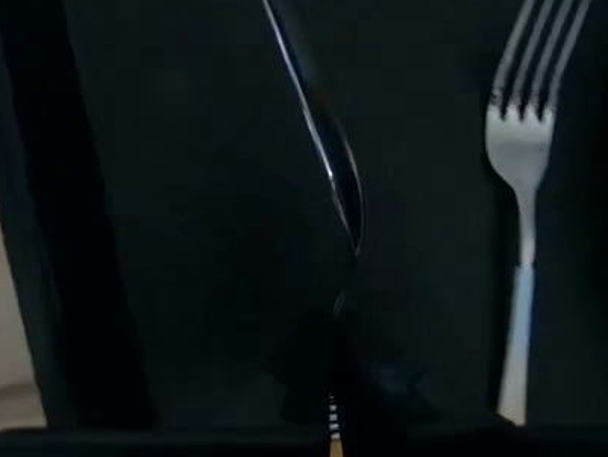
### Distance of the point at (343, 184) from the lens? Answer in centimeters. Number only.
14.7

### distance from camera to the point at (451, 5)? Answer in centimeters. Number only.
15.2

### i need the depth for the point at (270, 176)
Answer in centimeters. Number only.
14.4

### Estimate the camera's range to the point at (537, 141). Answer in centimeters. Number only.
15.2

